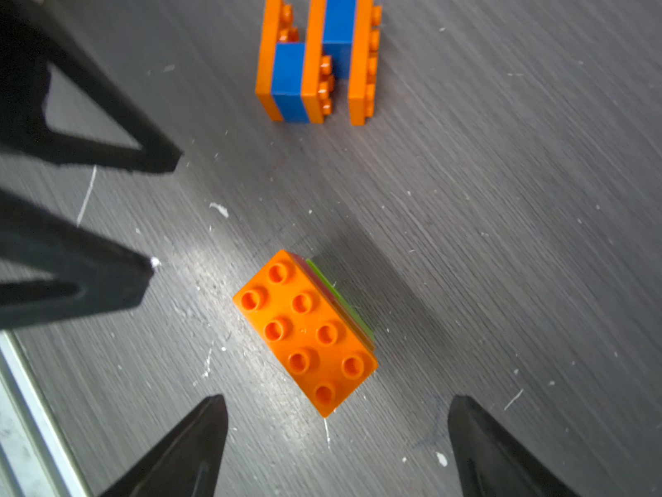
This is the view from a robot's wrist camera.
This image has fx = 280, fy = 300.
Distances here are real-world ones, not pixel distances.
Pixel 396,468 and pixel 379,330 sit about 7.8 centimeters from each other.
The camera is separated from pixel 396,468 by 16.8 centimeters.
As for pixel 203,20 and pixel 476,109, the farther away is pixel 203,20.
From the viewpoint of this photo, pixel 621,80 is 16.8 centimeters away.
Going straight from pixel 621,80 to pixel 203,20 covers 30.0 centimeters.
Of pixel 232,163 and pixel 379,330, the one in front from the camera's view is pixel 379,330.
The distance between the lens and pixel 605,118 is 16.7 centimeters.
